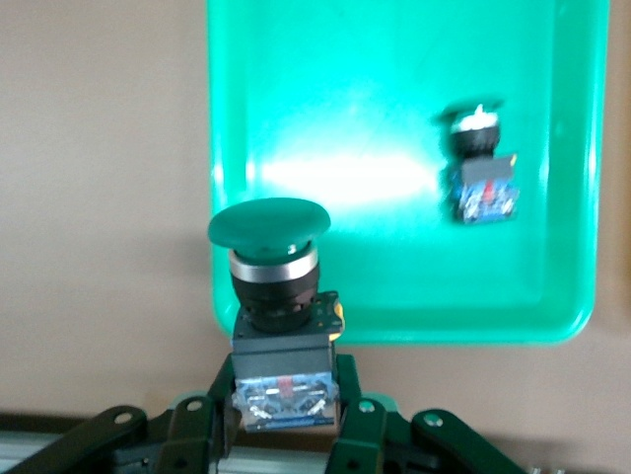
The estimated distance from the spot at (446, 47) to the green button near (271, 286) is 23.5 cm.
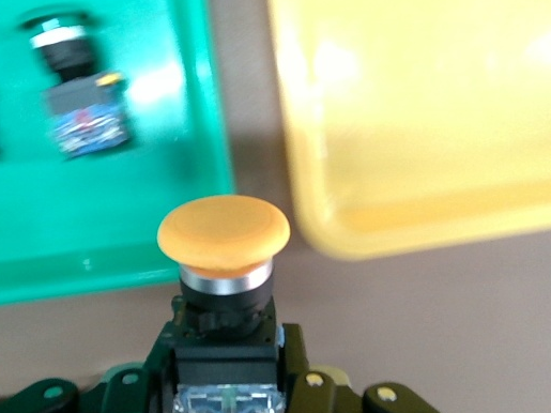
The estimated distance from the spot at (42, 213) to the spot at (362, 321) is 22.5 cm.
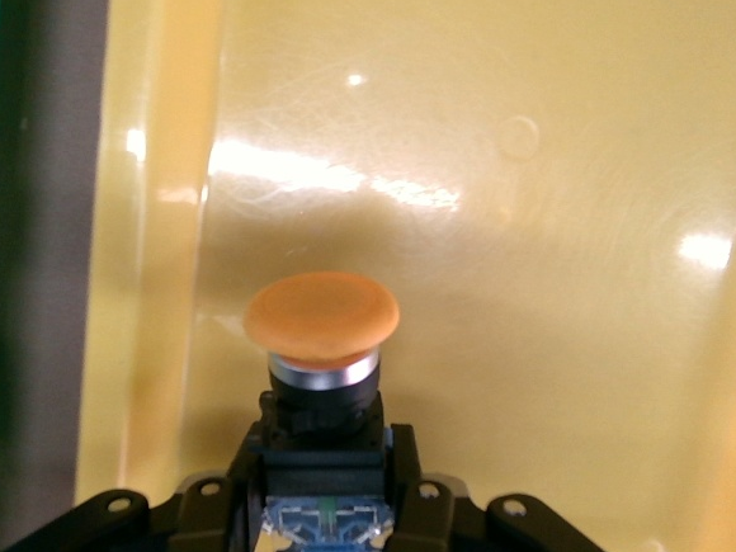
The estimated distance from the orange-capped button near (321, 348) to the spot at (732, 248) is 17.4 cm.
